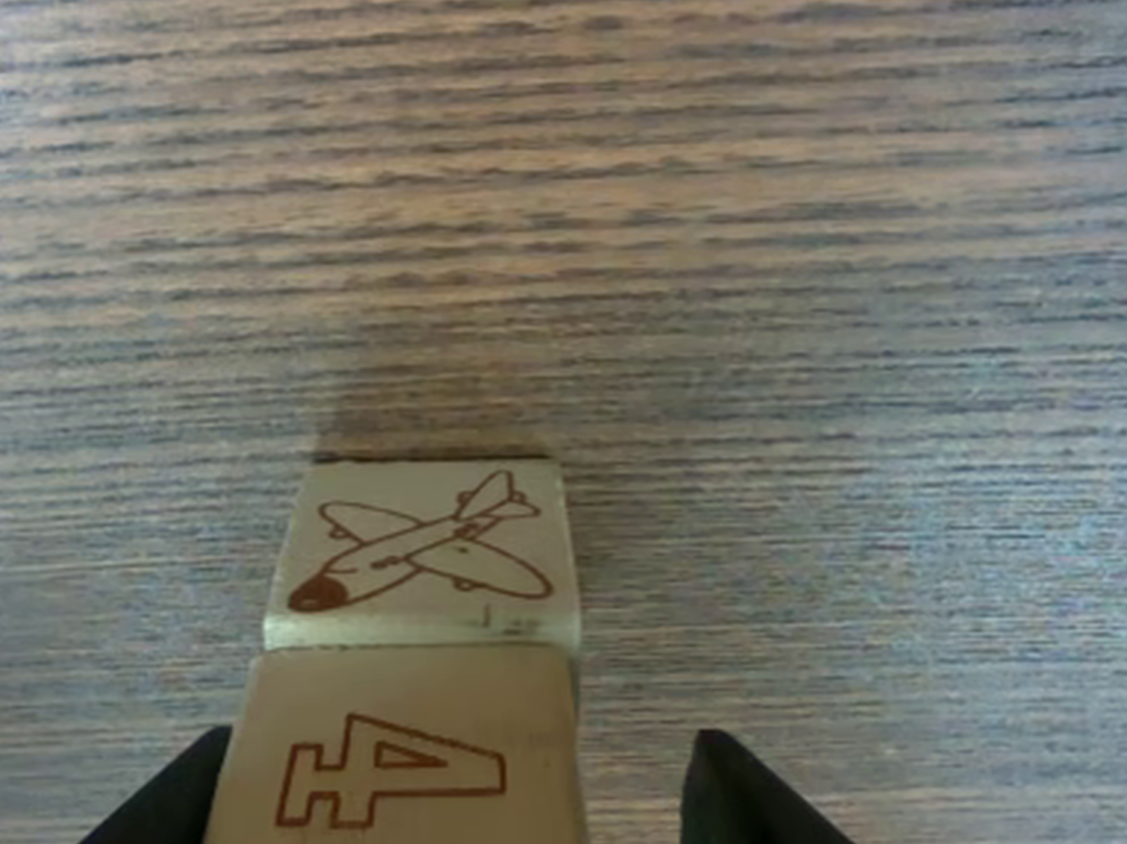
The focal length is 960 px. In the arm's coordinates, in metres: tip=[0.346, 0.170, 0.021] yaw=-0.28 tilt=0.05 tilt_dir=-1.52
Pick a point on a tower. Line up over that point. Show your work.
Tower: pixel (407, 677)
Spot straight below the gripper: (466, 577)
Error right in the picture ≈ -0.005 m
Error up in the picture ≈ 0.015 m (measured in the arm's xy plane; from this camera angle, the point appears below the landing spot)
Picture right, in the arm's axes = (cos(yaw), sin(yaw)) = (cos(-0.28), sin(-0.28)) = (0.961, -0.276)
Picture up, in the arm's axes = (-sin(yaw), cos(yaw)) = (0.276, 0.961)
Move = error right × picture right + error up × picture up = -0.005 × (0.961, -0.276) + 0.015 × (0.276, 0.961) = (-0.001, 0.016) m
Target = tip + move = (0.346, 0.170) + (-0.001, 0.016) = (0.345, 0.186) m
Length of the move = √((-0.001)² + 0.016²) = 0.016 m
Lined up to begin with (within 0.02 m)? 0.016 < 0.02, so yes
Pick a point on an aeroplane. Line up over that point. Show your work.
Aeroplane: pixel (419, 551)
Spot straight below the gripper: (466, 577)
Error right in the picture ≈ -0.005 m
Error up in the picture ≈ 0.018 m
Picture right, in the arm's axes = (cos(yaw), sin(yaw)) = (cos(-0.28), sin(-0.28)) = (0.961, -0.276)
Picture up, in the arm's axes = (-sin(yaw), cos(yaw)) = (0.276, 0.961)
Move = error right × picture right + error up × picture up = -0.005 × (0.961, -0.276) + 0.018 × (0.276, 0.961) = (0.000, 0.019) m
Target = tip + move = (0.346, 0.170) + (0.000, 0.019) = (0.346, 0.189) m
Length of the move = √(0.000² + 0.019²) = 0.019 m
Lined up to begin with (within 0.02 m)? 0.019 < 0.02, so yes
